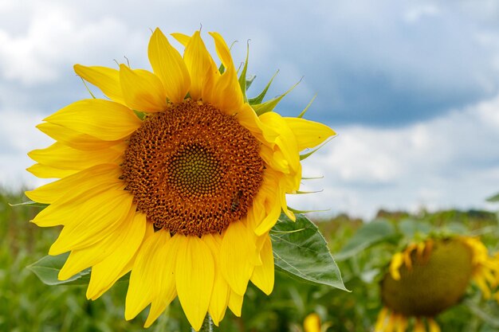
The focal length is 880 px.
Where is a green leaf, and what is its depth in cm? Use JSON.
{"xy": [304, 252], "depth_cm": 58.9}
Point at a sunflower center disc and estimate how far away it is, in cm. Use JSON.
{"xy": [192, 169], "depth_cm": 63.6}
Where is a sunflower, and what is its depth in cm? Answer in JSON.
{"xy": [172, 181], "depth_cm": 64.6}
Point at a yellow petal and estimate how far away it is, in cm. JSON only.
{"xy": [97, 119], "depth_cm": 60.3}
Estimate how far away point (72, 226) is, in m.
0.620
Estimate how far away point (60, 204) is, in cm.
62.3
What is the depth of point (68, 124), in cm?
59.5
